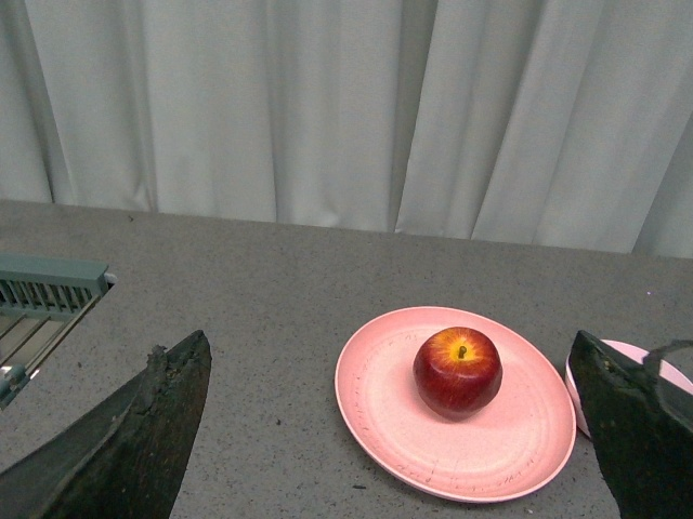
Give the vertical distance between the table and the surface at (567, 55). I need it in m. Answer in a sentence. Measured up from the table, the surface at (567, 55) is at 0.289 m.
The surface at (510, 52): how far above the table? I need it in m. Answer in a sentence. Relative to the table, the height of the surface at (510, 52) is 0.286 m.
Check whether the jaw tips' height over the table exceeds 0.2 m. yes
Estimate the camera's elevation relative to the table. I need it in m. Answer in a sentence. The camera is 0.354 m above the table.
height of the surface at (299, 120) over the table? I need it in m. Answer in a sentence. Measured up from the table, the surface at (299, 120) is at 0.175 m.
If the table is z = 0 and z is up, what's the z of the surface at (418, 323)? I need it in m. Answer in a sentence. Relative to the table, the height of the surface at (418, 323) is 0.022 m.
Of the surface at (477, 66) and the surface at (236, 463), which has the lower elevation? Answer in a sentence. The one that's lower is the surface at (236, 463).
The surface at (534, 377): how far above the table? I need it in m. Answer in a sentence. The surface at (534, 377) is 0.019 m above the table.
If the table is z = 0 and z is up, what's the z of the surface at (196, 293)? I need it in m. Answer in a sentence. Relative to the table, the height of the surface at (196, 293) is 0.000 m.
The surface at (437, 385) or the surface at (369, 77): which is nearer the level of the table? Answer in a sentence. The one that's lower is the surface at (437, 385).
